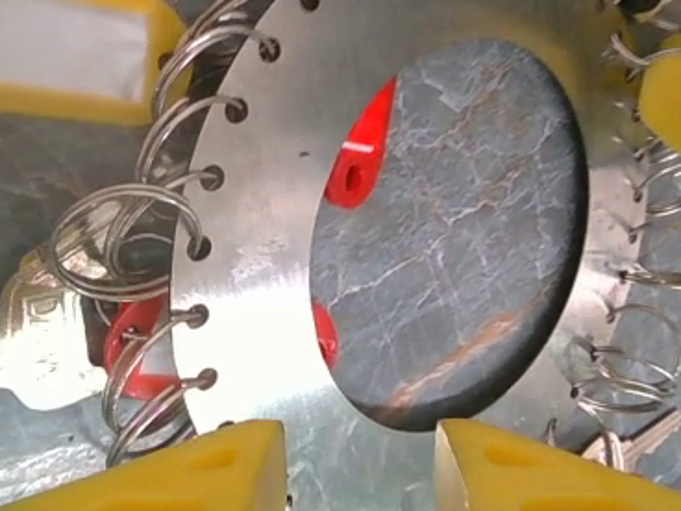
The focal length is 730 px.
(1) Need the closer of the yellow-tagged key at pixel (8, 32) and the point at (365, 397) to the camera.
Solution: Should be the yellow-tagged key at pixel (8, 32).
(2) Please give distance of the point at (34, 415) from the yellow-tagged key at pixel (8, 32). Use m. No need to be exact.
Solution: Best guess: 0.06 meters.
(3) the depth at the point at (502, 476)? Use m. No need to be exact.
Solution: That's 0.08 meters.
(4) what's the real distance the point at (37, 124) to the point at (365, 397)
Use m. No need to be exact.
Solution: I get 0.09 meters.
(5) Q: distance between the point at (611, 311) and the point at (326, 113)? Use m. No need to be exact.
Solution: Best guess: 0.12 meters.
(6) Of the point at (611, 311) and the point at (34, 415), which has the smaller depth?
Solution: The point at (34, 415) is closest.
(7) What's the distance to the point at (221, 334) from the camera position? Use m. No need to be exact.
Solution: I'd say 0.12 meters.
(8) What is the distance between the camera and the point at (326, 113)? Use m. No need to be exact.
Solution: Around 0.13 meters.
